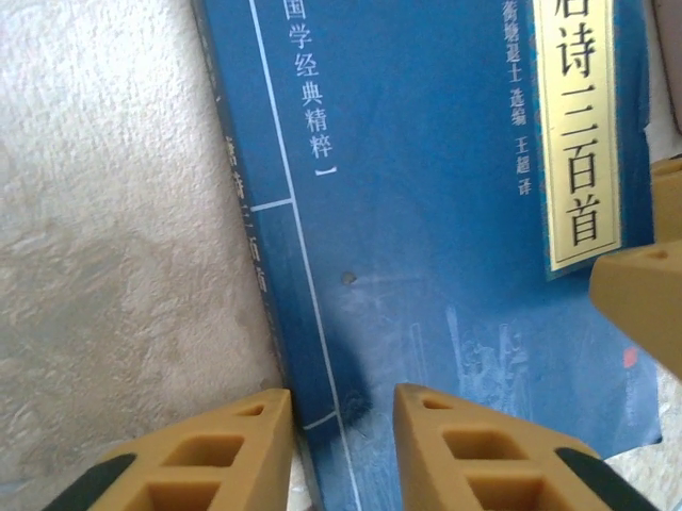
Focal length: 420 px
camera-to-pixel (481, 231) distance = 11.2 cm
distance from pixel (481, 231) to pixel (610, 374) = 8.2 cm
range offset pixel (534, 390) behind pixel (95, 405) = 5.2 cm
pixel (229, 360) camera depth = 9.0 cm
front-most of pixel (610, 374), pixel (83, 380) = pixel (83, 380)
pixel (216, 311) camera depth = 8.7 cm
